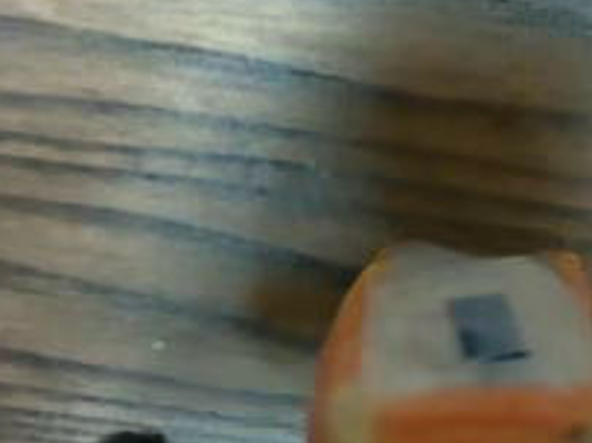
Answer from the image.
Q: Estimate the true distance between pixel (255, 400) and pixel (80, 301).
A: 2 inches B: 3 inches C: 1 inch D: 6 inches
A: C
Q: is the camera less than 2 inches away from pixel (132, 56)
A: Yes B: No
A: B
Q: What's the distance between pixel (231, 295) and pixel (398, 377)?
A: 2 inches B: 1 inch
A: A
